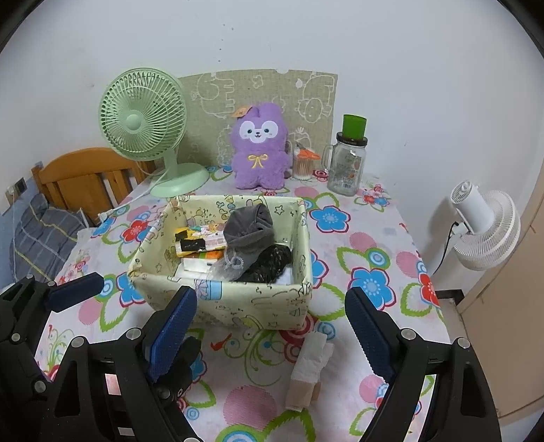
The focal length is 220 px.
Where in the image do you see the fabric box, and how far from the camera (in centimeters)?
(251,300), 19.1 centimeters

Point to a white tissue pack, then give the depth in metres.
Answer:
[309, 368], 0.192 metres

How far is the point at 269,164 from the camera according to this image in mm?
482

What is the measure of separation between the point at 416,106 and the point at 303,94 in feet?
1.077

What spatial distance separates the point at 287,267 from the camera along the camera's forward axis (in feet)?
0.957

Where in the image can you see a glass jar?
(347, 166)

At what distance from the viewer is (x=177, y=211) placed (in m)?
0.306

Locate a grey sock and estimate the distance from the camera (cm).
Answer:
(249, 228), 26.1 cm

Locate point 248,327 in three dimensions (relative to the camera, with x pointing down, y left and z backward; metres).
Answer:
(0.127, 0.028, -0.236)

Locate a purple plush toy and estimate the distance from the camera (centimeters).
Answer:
(259, 149), 47.4 centimeters

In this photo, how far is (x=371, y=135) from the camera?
1.738 feet

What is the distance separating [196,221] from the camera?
1.074 ft

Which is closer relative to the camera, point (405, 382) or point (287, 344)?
point (405, 382)

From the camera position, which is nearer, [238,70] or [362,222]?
[362,222]

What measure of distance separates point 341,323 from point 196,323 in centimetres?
19.1

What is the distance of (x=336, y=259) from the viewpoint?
0.339m

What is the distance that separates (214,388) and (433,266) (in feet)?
2.597

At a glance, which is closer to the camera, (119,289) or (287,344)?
(287,344)

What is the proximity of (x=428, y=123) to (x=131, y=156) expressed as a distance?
31.28 inches

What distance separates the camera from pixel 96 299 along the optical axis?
0.257 metres

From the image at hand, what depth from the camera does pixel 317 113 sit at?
51.7 cm

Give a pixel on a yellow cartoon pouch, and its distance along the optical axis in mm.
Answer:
[198, 242], 273 mm

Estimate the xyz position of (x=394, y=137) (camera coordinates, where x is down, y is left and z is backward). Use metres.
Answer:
(-0.246, -0.351, -0.518)
